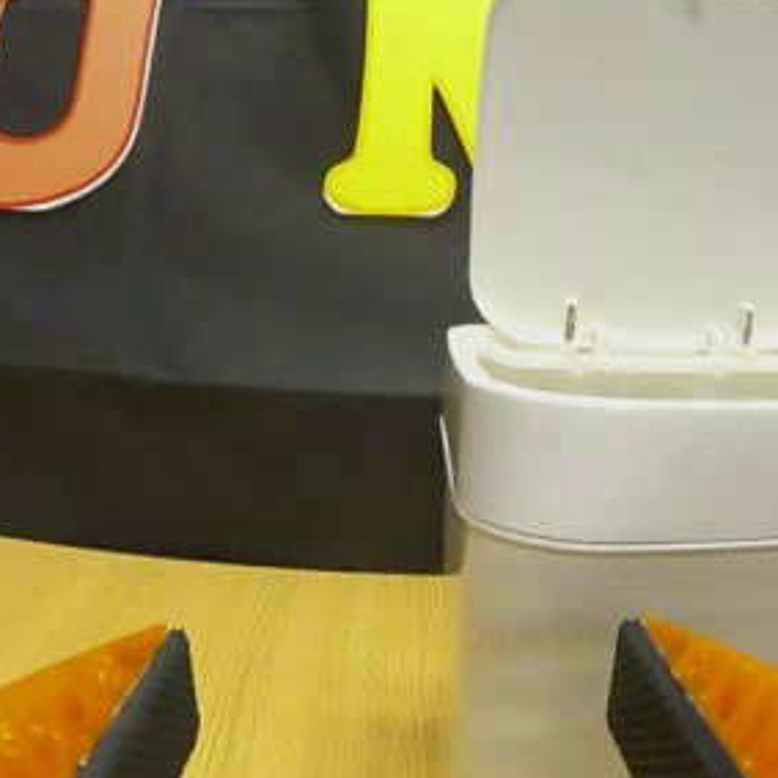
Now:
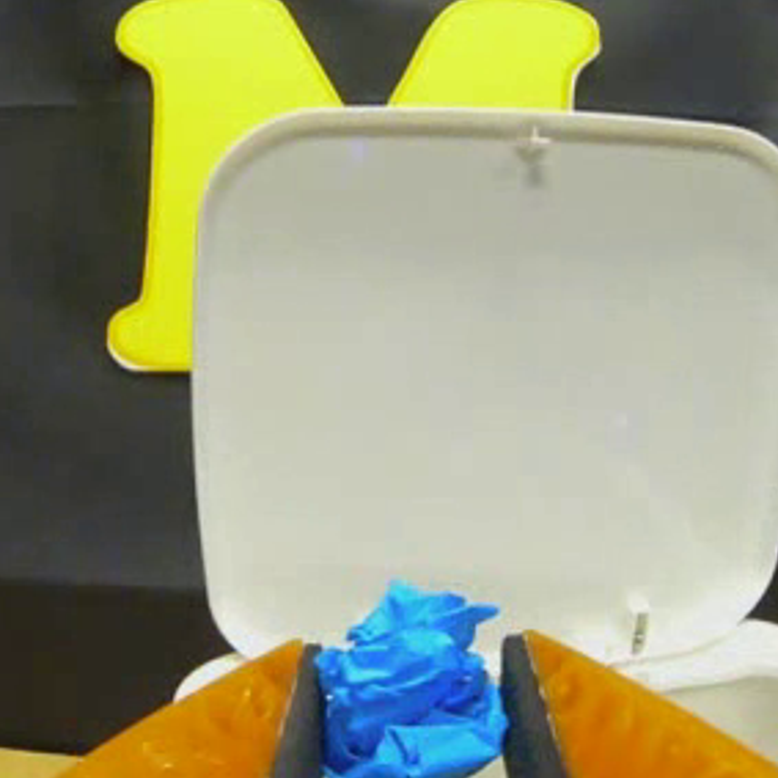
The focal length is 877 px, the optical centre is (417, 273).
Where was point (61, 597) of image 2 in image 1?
[276, 402]
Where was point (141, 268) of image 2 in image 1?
[355, 132]
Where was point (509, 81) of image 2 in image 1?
hidden
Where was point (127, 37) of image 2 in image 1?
out of view
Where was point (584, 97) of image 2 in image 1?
hidden
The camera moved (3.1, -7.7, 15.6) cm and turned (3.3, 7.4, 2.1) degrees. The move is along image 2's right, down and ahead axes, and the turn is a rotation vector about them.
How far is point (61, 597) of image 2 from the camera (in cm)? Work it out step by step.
Same point in image 1: (276, 402)
Lens distortion: too large to triangulate
Depth by eye ~ 50.2 cm
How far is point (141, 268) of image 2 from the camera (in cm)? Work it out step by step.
Same point in image 1: (355, 132)
Lens distortion: too large to triangulate
Depth by eye ~ 53.1 cm
